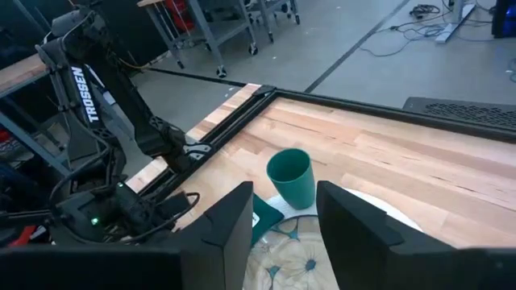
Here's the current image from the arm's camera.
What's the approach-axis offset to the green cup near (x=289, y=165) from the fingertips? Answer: Approx. 343 mm
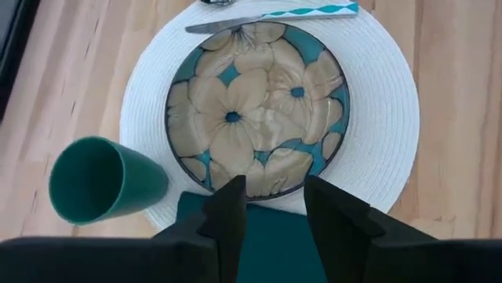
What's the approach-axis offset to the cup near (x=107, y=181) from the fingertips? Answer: Approx. 157 mm
